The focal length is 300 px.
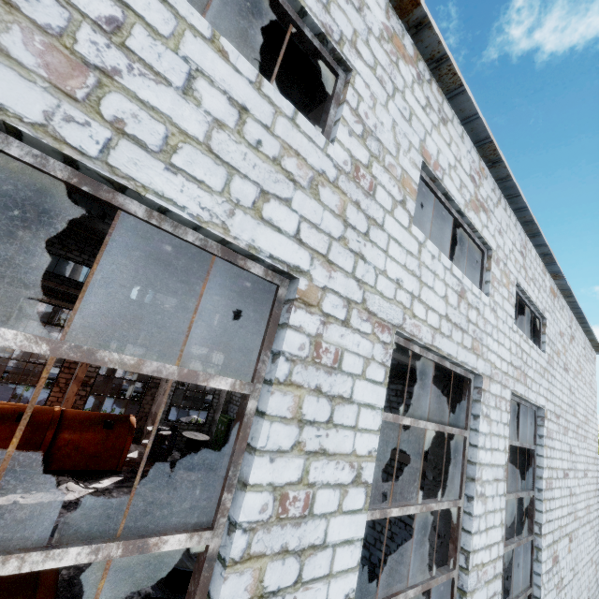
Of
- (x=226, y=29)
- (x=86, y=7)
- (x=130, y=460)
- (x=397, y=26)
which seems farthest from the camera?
(x=130, y=460)

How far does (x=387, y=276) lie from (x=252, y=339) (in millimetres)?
18861

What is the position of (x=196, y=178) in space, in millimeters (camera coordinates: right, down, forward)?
(-728, -854, 2109)

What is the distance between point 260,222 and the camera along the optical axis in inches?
96.2

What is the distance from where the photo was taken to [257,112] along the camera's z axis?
2482 millimetres

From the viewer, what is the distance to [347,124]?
3238 mm

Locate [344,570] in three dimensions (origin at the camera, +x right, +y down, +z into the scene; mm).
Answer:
(433, 2587, 2859)

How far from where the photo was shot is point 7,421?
11297 mm

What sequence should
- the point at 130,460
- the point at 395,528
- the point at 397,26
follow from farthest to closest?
the point at 130,460 > the point at 395,528 > the point at 397,26

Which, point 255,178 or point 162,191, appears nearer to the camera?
point 162,191

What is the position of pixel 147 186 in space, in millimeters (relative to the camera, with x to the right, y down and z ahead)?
(-966, -716, 1901)

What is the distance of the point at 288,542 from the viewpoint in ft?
8.07

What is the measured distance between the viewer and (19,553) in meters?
1.55

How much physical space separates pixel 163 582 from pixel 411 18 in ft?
41.6

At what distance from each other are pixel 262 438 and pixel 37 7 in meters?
2.96

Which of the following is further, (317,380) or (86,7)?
(317,380)

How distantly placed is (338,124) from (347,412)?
2.97m

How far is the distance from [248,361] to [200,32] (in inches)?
787

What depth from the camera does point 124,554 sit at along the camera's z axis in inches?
72.6

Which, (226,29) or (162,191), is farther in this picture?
(226,29)

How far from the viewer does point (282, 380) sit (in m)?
2.50

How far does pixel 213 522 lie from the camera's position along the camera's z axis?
88.0 inches

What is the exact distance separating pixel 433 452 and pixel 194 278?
54.9ft
